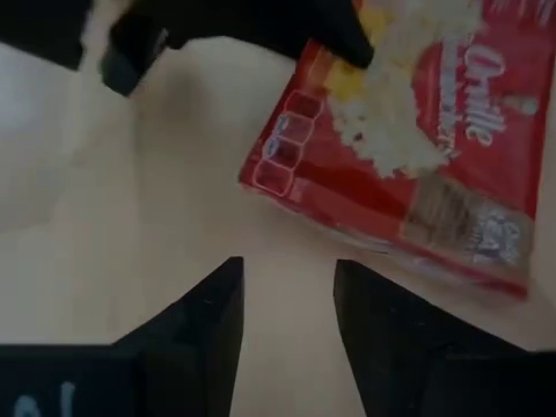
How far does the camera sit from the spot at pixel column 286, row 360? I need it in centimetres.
The spot at pixel column 286, row 360 sits about 13.1 cm away.
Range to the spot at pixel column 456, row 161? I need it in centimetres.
Approximately 13.6 cm.
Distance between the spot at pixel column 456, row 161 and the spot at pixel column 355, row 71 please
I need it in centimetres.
Straight line: 5.1 cm.
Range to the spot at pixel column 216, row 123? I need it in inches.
The camera is 7.9 in from the spot at pixel column 216, row 123.
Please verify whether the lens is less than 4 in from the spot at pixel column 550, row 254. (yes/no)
No
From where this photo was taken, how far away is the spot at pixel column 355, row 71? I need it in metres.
Approximately 0.148 m.
